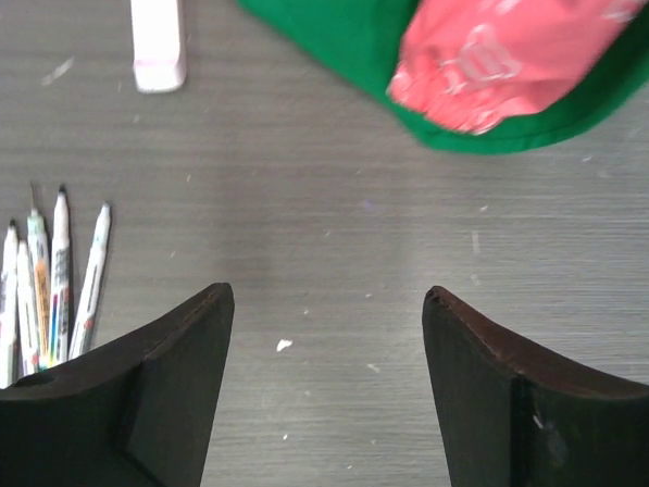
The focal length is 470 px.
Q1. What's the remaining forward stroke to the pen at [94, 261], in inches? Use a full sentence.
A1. Ignoring sideways offset, the pen at [94, 261] is ahead of the fingertips along the approach axis by 4.2 inches.

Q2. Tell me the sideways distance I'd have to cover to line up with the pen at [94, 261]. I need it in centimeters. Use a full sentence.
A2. The side-to-side move that centers the gripper on the pen at [94, 261] is 15.6 centimeters left.

